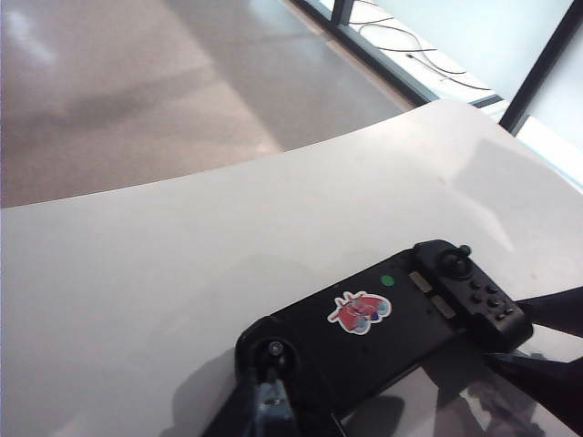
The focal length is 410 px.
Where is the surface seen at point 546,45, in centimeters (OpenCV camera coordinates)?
(77.7, -55.0, 130.5)

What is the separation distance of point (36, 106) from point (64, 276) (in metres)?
1.45

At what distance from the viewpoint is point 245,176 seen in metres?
0.42

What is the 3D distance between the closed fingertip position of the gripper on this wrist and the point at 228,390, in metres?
0.21

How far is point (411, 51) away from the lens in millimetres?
2150

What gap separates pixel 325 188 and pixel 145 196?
17.6cm

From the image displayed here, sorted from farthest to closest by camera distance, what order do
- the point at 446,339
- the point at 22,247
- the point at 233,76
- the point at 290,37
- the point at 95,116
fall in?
the point at 290,37
the point at 233,76
the point at 95,116
the point at 22,247
the point at 446,339

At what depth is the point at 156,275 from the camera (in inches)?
13.10

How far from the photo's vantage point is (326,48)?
2.10m

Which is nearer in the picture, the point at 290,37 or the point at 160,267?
the point at 160,267

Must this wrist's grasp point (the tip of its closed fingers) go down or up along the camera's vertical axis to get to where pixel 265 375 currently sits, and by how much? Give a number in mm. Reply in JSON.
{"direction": "down", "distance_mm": 59}

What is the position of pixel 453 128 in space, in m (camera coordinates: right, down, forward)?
(0.198, -0.117, 0.535)

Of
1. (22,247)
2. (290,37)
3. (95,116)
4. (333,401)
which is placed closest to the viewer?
(333,401)

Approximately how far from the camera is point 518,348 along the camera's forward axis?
34.3 centimetres

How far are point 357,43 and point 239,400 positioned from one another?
7.248 feet

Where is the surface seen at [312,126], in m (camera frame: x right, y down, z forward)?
(0.054, -0.374, 1.654)

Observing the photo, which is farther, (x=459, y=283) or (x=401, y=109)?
(x=401, y=109)

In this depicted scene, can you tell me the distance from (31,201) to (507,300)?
4.256ft

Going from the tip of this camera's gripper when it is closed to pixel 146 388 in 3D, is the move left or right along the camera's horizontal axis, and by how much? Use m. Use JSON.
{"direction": "left", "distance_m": 0.093}

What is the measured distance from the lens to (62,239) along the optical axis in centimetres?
34.0

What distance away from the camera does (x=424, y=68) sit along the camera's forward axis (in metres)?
2.06

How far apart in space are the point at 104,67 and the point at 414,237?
1695 millimetres

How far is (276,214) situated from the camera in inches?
15.55

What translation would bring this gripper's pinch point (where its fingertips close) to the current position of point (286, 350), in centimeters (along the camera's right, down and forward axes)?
(0.1, 4.7, 17.3)

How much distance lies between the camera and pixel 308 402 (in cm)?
24.9

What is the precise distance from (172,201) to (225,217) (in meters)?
0.05

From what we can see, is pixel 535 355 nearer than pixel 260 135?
Yes
